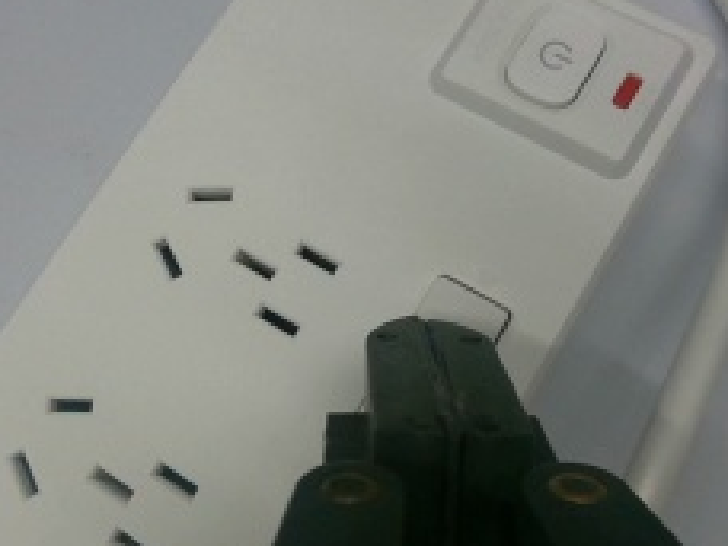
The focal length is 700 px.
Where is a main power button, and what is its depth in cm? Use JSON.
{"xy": [560, 49], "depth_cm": 12.3}
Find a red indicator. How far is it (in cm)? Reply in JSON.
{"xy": [630, 87], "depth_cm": 12.0}
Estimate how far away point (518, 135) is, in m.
0.123
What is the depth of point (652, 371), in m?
0.135
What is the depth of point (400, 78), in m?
0.128
